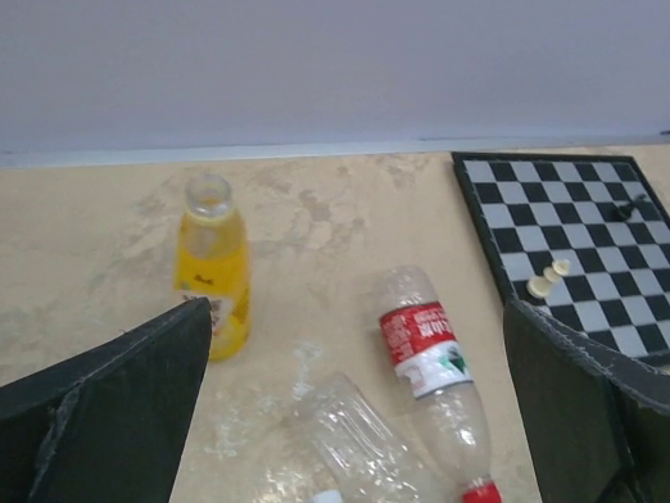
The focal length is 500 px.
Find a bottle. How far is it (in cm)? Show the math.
Pixel: (428, 357)
Edge pixels: (416, 399), (471, 379)
Apparent size = √((471 - 416)² + (399 - 379)²) = 59 px
True size ≈ 5.3 cm
Depth = focal length × true size / apparent size = 500 × 5.3 / 59 = 44.9 cm
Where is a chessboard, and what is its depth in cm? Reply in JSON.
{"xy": [635, 293], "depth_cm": 61.3}
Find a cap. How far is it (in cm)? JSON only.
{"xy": [484, 498], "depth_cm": 41.0}
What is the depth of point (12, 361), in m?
0.411
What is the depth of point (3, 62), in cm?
45.1
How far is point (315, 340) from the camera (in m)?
0.493
